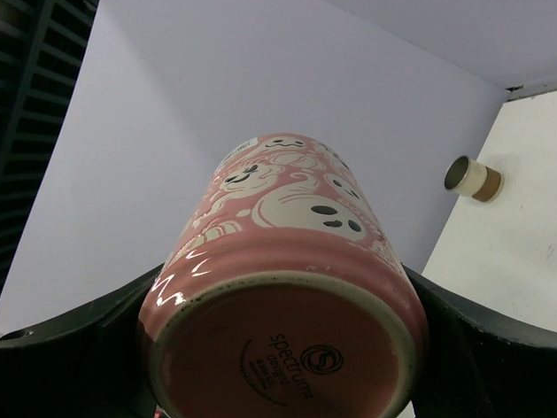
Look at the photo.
please estimate depth for the spot at column 86, row 323
Measure in m. Reply in plain English.
=> Looks like 0.079 m.
Can you tell how far the spot at column 149, row 375 is from the camera (m)? Reply in plain English.
=> Estimated at 0.089 m.
Find out if the spot at column 397, row 56 is farther than 0.4 m from the camera
True or false?
=> true
Which is nearer to the camera, would you say: the spot at column 531, row 130 or the spot at column 309, row 319? Reply in plain English.
=> It's the spot at column 309, row 319.
Which one is less deep in the scene, the spot at column 531, row 241 or the spot at column 382, row 147? Reply in plain English.
=> It looks like the spot at column 531, row 241 is nearer.
what is distance between the spot at column 86, row 323 and the spot at column 531, row 130
Measure in m. Reply in plain English.
=> About 0.779 m.
